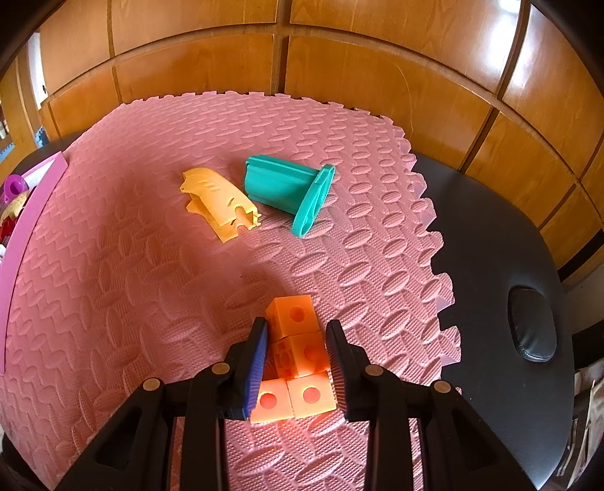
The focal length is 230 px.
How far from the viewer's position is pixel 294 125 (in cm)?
25.6

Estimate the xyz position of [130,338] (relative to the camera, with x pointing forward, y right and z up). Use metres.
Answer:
(0.111, -0.103, -0.047)

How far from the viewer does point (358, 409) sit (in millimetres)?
64

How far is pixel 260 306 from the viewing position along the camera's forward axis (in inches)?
5.29

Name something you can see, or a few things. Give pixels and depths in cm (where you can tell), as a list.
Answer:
- pink foam mat [150,283]: 13.2 cm
- black table [498,246]

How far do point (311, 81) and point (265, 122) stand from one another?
0.477 feet

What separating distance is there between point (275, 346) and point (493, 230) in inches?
11.57

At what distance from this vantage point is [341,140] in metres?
0.25

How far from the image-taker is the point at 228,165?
0.20 meters

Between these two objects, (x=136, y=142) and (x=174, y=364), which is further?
(x=136, y=142)

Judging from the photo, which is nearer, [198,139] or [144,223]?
[144,223]

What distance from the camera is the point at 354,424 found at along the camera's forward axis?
4.01 inches

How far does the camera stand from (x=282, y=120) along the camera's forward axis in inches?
10.33

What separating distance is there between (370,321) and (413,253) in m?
0.07

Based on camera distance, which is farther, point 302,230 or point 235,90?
point 235,90

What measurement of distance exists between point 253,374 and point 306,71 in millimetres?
408

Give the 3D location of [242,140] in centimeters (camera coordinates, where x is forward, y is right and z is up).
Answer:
(22.6, -6.1, 13.4)

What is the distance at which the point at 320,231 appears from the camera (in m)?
0.17
